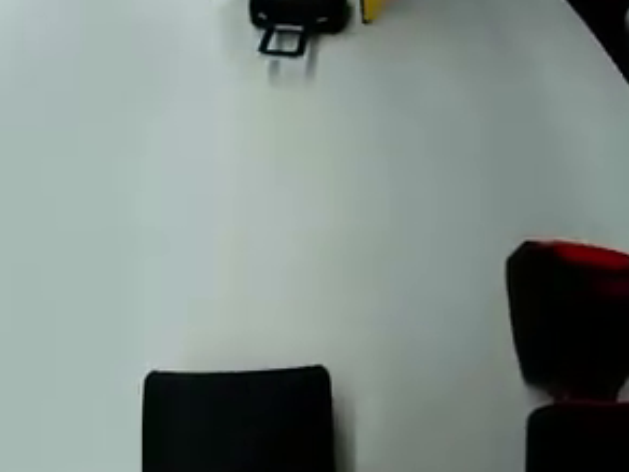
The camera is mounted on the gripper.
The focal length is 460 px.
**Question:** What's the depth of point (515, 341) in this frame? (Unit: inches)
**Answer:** Point (515, 341) sits 5.6 in from the camera.

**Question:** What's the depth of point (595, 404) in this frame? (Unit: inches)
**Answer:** Point (595, 404) sits 4.3 in from the camera.

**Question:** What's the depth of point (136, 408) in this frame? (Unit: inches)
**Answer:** Point (136, 408) sits 5.0 in from the camera.

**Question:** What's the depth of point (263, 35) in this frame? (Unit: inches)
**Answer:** Point (263, 35) sits 8.5 in from the camera.

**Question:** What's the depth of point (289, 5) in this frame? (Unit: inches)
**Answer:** Point (289, 5) sits 8.4 in from the camera.

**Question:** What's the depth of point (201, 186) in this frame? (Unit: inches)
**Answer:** Point (201, 186) sits 6.7 in from the camera.

